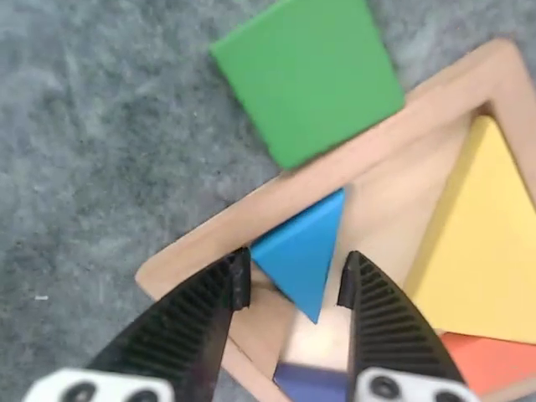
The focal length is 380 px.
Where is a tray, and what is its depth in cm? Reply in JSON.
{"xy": [219, 239], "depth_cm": 11.9}
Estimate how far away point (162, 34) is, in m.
0.10
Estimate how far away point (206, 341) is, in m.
0.09
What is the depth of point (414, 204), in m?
0.12
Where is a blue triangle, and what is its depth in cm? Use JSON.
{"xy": [304, 255], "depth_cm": 11.6}
